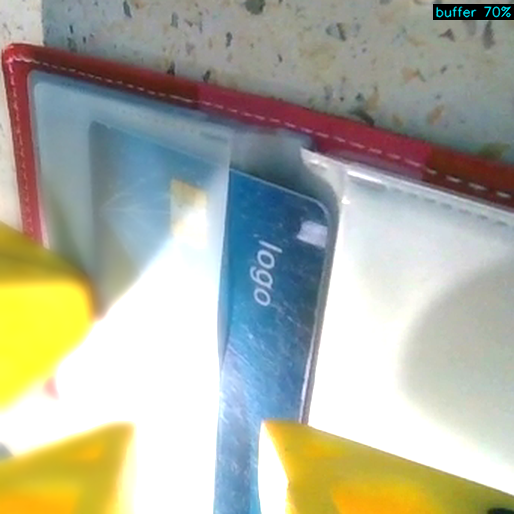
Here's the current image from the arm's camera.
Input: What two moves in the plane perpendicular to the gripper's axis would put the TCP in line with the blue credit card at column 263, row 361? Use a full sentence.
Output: Aiming the tool tip at the blue credit card at column 263, row 361 without moving forward requires 1.1 centimetres to the right and 0.8 centimetres up.
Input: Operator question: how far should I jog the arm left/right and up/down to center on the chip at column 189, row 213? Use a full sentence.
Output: You point straight at the chip at column 189, row 213 after moving 0.2 centimetres to the left and 3.0 centimetres up.
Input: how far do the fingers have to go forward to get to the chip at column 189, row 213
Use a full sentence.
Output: Along where the gripper points, the separation between its tips and the chip at column 189, row 213 is 2.3 centimetres.
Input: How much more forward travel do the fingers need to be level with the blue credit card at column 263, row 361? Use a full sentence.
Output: The remaining forward travel before the fingers are even with the blue credit card at column 263, row 361 is 1.2 centimetres.
